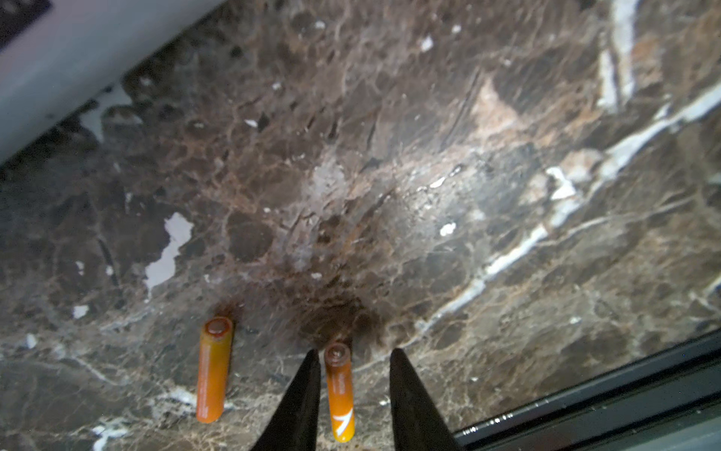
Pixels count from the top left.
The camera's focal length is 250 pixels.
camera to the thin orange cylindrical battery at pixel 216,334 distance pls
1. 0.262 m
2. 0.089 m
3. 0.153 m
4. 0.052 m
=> 2
